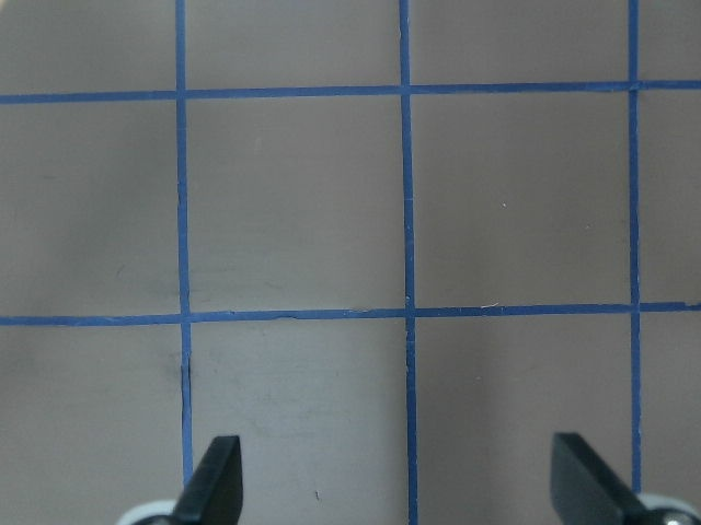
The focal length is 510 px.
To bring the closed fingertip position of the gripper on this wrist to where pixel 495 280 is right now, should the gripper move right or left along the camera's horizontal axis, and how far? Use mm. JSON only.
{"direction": "right", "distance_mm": 138}

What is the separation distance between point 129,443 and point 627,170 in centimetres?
60.8

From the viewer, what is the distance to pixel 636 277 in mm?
541

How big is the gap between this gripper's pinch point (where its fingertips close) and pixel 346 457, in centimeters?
41.2

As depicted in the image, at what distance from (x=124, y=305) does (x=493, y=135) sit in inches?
17.12

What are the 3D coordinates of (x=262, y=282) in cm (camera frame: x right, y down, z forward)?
(-10.0, 2.3, 54.2)

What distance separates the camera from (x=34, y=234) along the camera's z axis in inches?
21.34

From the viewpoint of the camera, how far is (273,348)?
1.779ft

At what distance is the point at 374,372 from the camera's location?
21.35 inches

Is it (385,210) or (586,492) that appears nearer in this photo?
(586,492)

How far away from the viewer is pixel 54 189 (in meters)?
0.542

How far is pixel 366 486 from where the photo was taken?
54.3 cm

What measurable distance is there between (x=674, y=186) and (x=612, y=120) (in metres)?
0.096

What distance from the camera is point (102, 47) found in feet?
1.775

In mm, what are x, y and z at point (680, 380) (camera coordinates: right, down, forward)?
(349, 128, 541)

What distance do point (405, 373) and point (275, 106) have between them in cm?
31.8

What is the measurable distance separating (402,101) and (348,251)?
170 mm

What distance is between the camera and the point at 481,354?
54.2 cm

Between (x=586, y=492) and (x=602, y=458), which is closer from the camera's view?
(x=586, y=492)

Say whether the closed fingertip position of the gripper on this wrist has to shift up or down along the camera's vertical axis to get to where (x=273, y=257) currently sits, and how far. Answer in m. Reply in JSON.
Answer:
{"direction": "up", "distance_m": 0.063}

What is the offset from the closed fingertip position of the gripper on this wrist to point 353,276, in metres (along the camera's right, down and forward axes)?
(-0.014, -0.043, 0.382)

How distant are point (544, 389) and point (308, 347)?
25.7 centimetres

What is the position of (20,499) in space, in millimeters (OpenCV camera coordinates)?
(-362, 257, 543)

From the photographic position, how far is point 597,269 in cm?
54.1

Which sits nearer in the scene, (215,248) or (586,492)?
(586,492)
